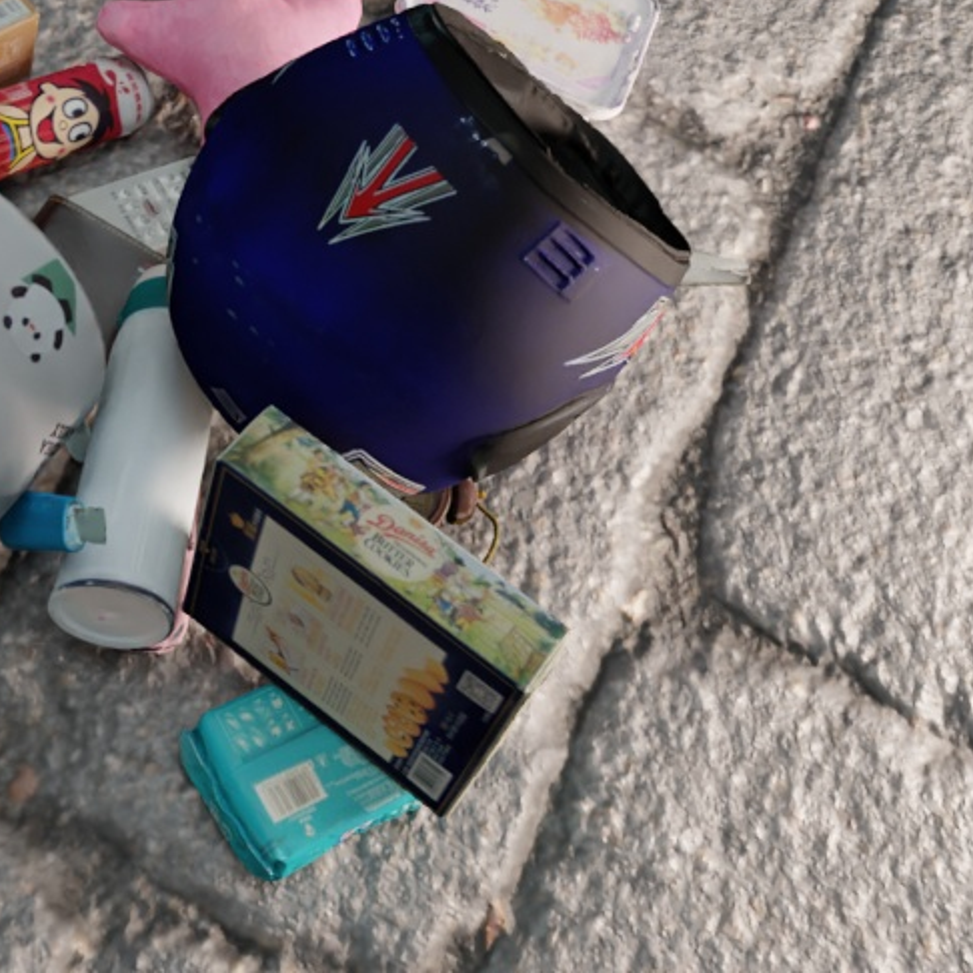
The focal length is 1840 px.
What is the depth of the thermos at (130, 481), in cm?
102.3
